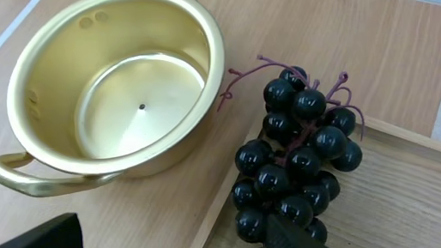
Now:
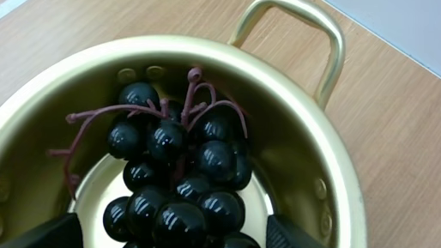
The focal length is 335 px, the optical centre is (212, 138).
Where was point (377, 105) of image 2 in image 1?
[256, 3]
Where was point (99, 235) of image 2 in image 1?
[101, 125]
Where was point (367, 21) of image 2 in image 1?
out of view
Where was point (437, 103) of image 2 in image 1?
out of view
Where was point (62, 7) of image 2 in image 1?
[44, 17]
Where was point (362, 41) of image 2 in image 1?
out of view
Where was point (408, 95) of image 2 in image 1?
out of view
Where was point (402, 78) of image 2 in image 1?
out of view
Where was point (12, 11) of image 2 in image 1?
[14, 31]
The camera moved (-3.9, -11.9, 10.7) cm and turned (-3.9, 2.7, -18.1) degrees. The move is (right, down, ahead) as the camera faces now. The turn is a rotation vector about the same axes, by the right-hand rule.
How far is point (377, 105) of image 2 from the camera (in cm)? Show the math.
In image 1: (256, 3)
Lens distortion: small
Without the rotation = (256, 3) rotated by (3.9, -2.7, 18.1) degrees = (285, -4)
Disparity in y = -4 - 105 = -109 px
Pixels from centre = -4 - 138 = -142 px
Depth = (focal length · move down - pixels from centre · move ahead) / disparity = (335 · (-11.9) - (-142) · 10.7) / (-109) = (-3986.5 - (-1519.4)) / (-109) = -2467.1 / (-109) = 22.6 cm
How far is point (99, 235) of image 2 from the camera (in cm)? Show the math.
In image 1: (101, 125)
Lens distortion: small
Without the rotation = (101, 125) rotated by (3.9, -2.7, 18.1) degrees = (96, 65)
Disparity in y = 65 - 235 = -170 px
Pixels from centre = 65 - 138 = -73 px
Depth = (focal length · move down - pixels from centre · move ahead) / disparity = (335 · (-11.9) - (-73) · 10.7) / (-170) = (-3986.5 - (-781.1)) / (-170) = -3205.4 / (-170) = 18.9 cm
